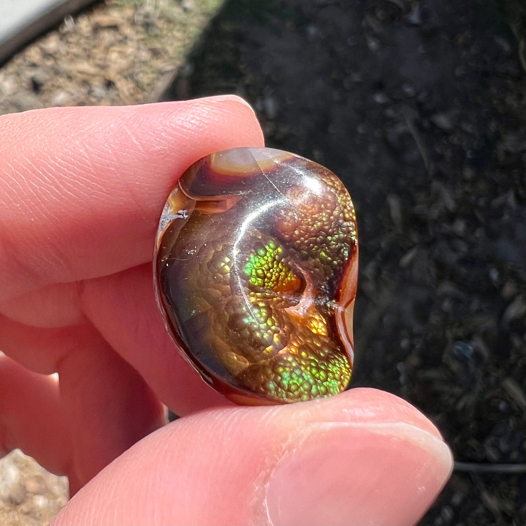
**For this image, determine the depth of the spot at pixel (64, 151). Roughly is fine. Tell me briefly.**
9 centimetres from the camera.

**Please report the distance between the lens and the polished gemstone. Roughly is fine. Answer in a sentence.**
The depth is 8 centimetres.

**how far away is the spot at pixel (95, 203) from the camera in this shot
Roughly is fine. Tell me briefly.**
Maybe 9 centimetres.

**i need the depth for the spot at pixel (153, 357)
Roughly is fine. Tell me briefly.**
11 centimetres or so.

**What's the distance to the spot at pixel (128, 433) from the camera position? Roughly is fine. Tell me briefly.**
Around 11 centimetres.

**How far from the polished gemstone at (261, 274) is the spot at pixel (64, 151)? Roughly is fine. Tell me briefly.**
roughly 3 centimetres

